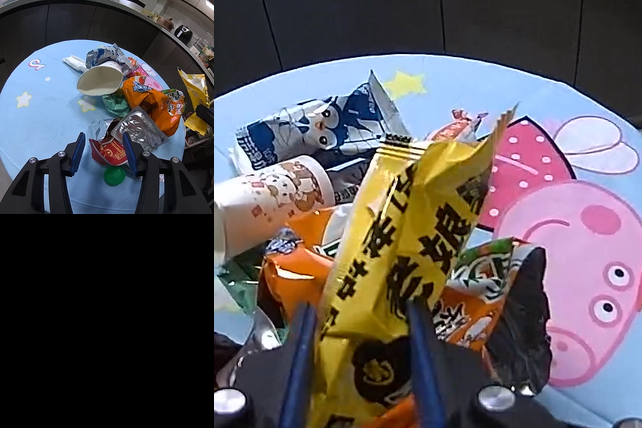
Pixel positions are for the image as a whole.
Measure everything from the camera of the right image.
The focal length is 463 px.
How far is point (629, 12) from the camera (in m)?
0.912
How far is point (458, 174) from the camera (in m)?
0.123
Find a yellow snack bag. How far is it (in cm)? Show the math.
Pixel: (407, 238)
Opposite edges: (339, 247), (442, 289)
Size in the image = √((442 − 339)² + (289 − 247)²) = 111 px
Actual size ≈ 3.0 cm
Distance from the camera = focal length × actual size ÷ size in the image = 463 × 3.0 ÷ 111 = 12.5 cm
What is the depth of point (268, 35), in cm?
84.7
